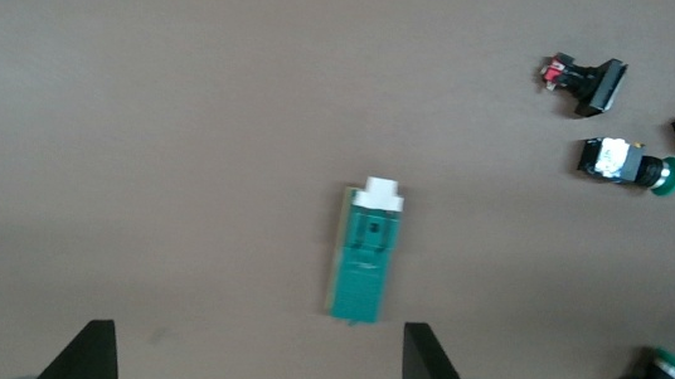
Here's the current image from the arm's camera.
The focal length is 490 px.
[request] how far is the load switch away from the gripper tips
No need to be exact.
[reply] 11 inches
